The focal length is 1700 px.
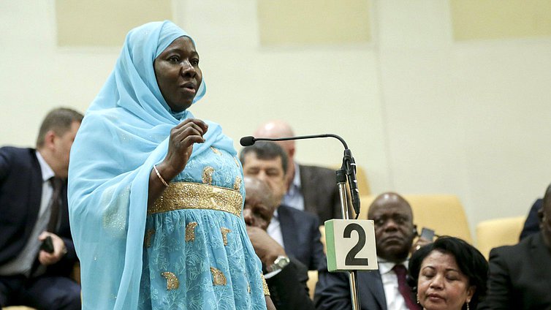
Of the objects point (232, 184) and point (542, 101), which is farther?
point (542, 101)

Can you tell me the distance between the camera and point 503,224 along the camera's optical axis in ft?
33.4

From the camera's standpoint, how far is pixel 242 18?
490 inches

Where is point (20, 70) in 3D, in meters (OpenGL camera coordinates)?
(-1.73, 0.57, -11.51)

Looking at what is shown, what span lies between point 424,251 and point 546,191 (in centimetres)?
171

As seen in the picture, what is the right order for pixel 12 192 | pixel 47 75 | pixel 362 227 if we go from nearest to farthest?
1. pixel 362 227
2. pixel 12 192
3. pixel 47 75

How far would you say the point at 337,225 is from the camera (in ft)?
15.5

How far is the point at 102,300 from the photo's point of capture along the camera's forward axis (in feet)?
15.1

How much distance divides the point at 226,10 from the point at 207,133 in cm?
730

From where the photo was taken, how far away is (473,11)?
13.2 meters

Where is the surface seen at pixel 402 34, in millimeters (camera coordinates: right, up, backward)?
(959, 909, -12883)

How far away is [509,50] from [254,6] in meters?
2.03

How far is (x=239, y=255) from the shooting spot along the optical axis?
4.95 m

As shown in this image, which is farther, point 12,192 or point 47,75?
point 47,75

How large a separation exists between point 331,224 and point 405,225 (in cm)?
378

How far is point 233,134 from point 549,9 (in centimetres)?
293

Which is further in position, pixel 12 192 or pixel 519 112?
pixel 519 112

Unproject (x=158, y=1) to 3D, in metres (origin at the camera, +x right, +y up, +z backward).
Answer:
(-0.85, 1.11, -12.32)

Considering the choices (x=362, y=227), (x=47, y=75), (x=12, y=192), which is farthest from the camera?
(x=47, y=75)

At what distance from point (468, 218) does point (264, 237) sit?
567cm

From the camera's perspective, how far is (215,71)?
482 inches

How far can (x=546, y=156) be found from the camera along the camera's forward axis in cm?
1278

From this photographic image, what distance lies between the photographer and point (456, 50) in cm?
1291
